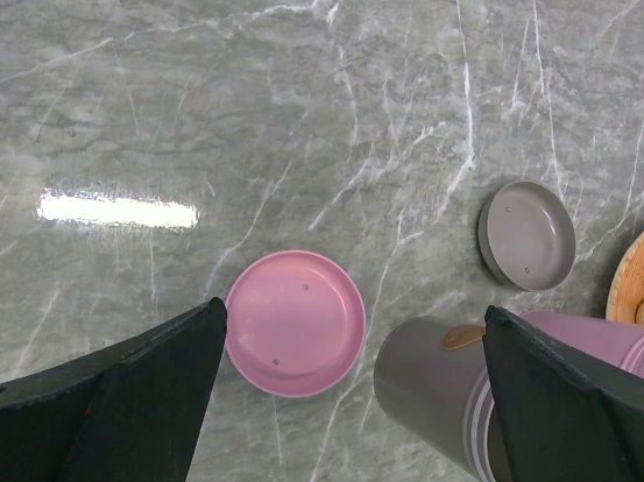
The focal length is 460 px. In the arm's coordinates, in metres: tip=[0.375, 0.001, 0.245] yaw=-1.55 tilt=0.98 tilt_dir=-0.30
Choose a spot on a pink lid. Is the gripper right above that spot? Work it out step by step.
Pink lid: at (296, 309)
Going straight down, the gripper lands at: (243, 289)
Gap right in the image: about 0.043 m
Gap up in the image: about -0.016 m
Image right, in the arm's axes = (cos(yaw), sin(yaw)) = (cos(-1.55), sin(-1.55)) = (0.021, -1.000)
Image up, in the arm's axes = (-sin(yaw), cos(yaw)) = (1.000, 0.021)
Move = gap right * image right + gap up * image up = 0.043 * (0.021, -1.000) + (-0.016) * (1.000, 0.021) = (-0.015, -0.043) m
New position = tip + move = (0.375, 0.001) + (-0.015, -0.043) = (0.360, -0.042) m
Length of the move = sqrt((-0.015)^2 + (-0.043)^2) = 0.046 m
Lined up (within 0.02 m)? 0.046 >= 0.02, so no
